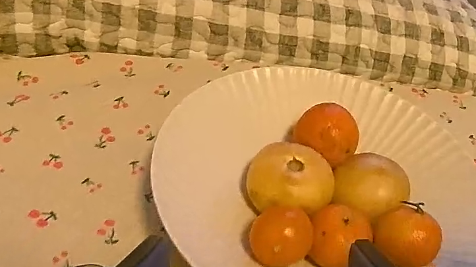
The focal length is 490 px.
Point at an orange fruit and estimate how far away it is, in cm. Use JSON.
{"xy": [326, 126], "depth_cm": 29.9}
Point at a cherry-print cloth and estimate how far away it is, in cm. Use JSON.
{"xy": [18, 173], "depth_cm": 28.6}
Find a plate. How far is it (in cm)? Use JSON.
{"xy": [209, 138], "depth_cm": 30.0}
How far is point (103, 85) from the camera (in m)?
0.358
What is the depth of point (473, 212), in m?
0.286
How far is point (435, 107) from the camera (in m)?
0.430
